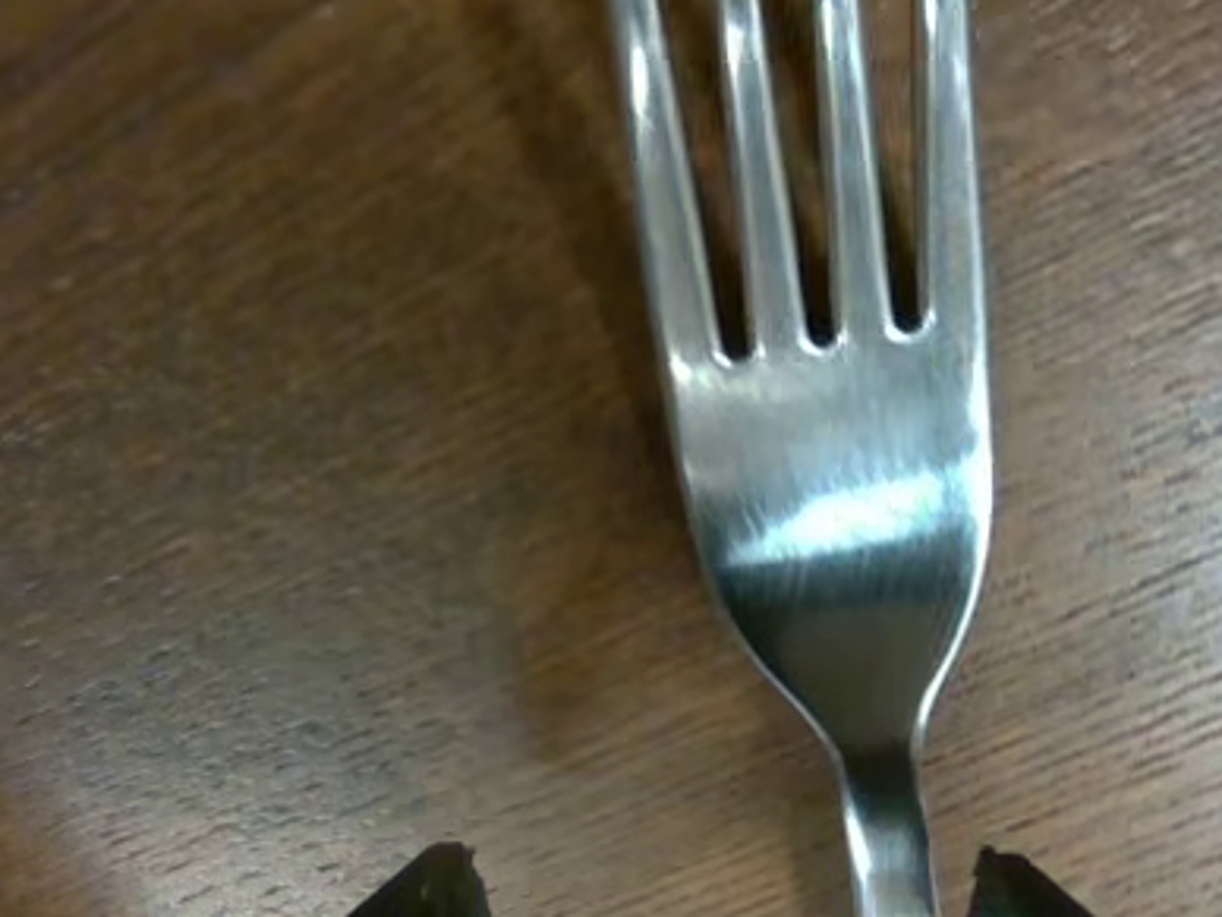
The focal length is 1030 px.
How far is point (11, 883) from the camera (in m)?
0.109
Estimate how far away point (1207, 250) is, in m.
0.077
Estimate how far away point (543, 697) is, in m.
0.096
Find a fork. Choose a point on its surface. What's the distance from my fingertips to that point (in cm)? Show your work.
Where the fingertips would meet: at (716, 897), depth: about 9.5 cm
Fork: at (829, 433), depth: about 8.2 cm
Ahead = object depth - fingertip depth = 8.2 - 9.5 = -1.3 cm
Right of the fingertips: about 0.9 cm
Down from the fingertips: about -4.2 cm
Distance = sqrt(ahead^2 + right^2 + down^2) = sqrt((-1.3)^2 + 0.9^2 + (-4.2)^2) = 4.5 cm
